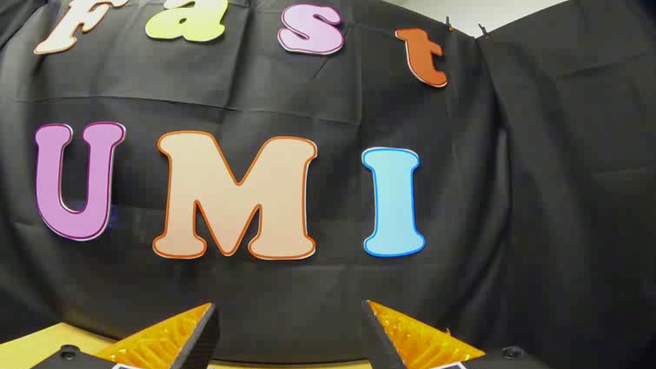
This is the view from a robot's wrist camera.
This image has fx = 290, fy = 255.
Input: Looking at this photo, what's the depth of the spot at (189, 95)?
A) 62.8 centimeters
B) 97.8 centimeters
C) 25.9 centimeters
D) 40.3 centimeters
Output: A
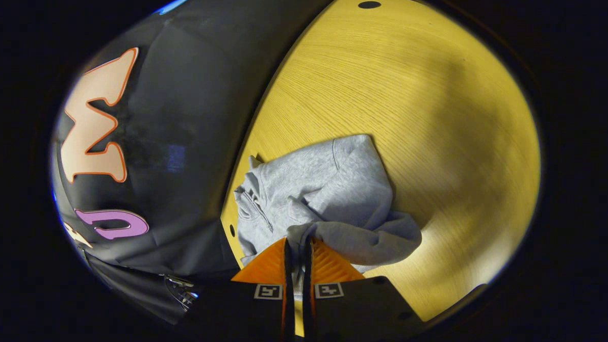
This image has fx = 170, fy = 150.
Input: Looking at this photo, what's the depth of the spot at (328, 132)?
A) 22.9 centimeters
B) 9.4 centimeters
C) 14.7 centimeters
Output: A
